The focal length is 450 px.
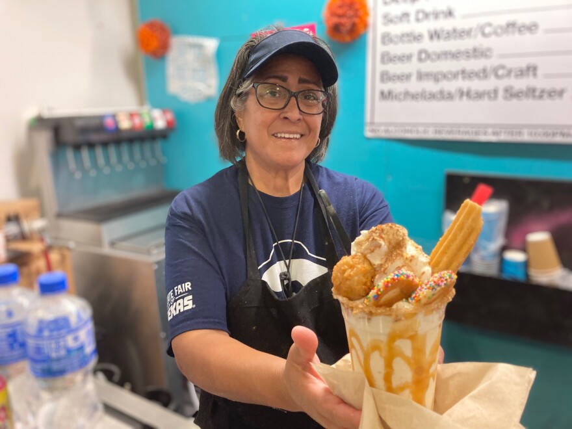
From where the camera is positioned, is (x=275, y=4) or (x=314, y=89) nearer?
(x=314, y=89)

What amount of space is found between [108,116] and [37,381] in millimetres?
1427

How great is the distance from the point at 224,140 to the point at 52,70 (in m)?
1.84

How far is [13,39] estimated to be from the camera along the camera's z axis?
204cm

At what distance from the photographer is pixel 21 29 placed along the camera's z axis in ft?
6.75

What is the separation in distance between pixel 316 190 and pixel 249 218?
0.13 m

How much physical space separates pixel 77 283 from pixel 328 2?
1.65m

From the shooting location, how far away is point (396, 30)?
5.58 ft

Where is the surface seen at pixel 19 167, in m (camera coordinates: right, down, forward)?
(-1.29, -0.23, 2.16)

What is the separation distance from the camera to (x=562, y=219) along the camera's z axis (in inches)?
68.1

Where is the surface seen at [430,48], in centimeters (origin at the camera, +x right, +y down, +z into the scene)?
(56, -64, 173)

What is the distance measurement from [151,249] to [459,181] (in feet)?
4.16

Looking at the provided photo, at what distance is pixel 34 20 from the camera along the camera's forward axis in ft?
6.88

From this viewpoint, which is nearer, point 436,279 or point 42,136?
point 436,279

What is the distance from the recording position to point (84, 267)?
2.06 m

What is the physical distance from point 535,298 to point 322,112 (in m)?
1.45

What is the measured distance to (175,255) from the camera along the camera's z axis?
2.44 feet

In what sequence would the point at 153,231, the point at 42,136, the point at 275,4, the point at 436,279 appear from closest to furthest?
the point at 436,279
the point at 153,231
the point at 275,4
the point at 42,136

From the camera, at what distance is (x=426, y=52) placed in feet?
5.67

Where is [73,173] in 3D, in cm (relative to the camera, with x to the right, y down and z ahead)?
(-106, -21, 223)

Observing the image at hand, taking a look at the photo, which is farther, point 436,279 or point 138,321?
point 138,321

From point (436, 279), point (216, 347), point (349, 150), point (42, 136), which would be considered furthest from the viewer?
point (42, 136)

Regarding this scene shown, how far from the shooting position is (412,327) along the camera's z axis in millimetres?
580
